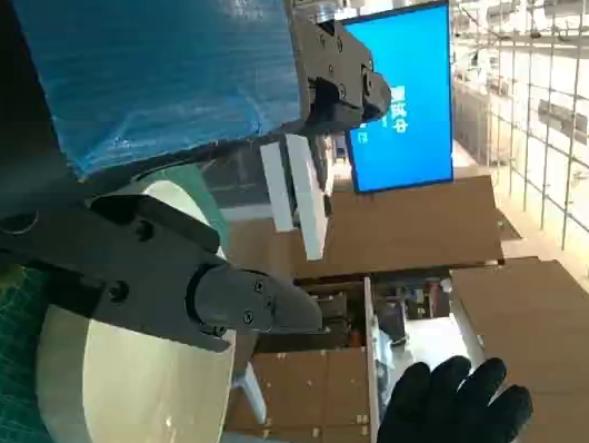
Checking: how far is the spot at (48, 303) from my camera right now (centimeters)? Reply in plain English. The spot at (48, 303) is at a depth of 29.2 centimeters.
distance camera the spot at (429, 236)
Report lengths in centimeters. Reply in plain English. The estimated depth of the spot at (429, 236) from the camera is 307.1 centimeters.
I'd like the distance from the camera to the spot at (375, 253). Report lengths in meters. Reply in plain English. The estimated depth of the spot at (375, 253) from the camera is 3.066 meters.
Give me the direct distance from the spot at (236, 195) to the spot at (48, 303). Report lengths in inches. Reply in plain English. The distance of the spot at (236, 195) from the spot at (48, 303) is about 57.8 inches.
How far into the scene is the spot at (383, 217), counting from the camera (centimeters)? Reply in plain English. The distance between the lens and the spot at (383, 217) is 311.3 centimeters.
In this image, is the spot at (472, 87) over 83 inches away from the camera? Yep
